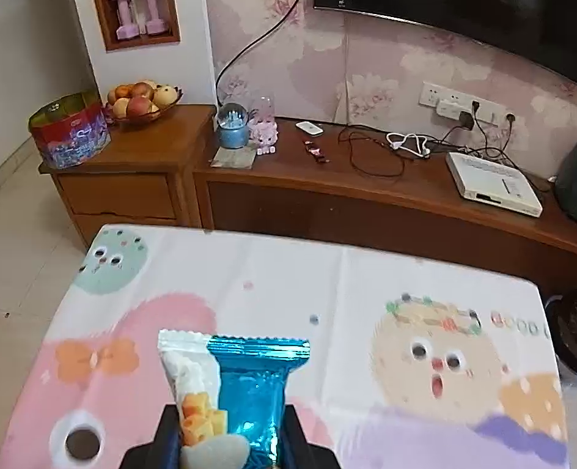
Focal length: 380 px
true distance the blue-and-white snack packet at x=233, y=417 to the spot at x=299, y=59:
132.5 centimetres
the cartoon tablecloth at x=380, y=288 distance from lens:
44.8 centimetres
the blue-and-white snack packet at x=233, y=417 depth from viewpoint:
9.9 centimetres
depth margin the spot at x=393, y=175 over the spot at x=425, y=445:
85.6 centimetres
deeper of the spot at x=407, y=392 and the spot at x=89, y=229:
the spot at x=89, y=229
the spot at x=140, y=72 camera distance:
118.5 centimetres
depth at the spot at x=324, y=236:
126.9 centimetres
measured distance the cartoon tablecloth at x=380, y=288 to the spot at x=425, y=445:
19.5 centimetres
